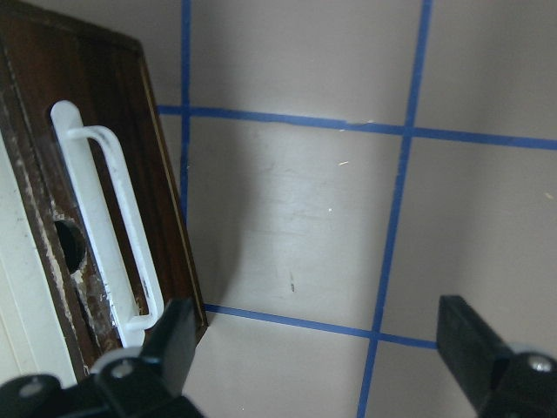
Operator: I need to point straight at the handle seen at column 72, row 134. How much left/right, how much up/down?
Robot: Pointing the fingers straight at the handle calls for a shift of 166 mm left and 62 mm up.
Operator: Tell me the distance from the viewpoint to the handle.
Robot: From the viewpoint of this photo, the handle is 290 mm away.
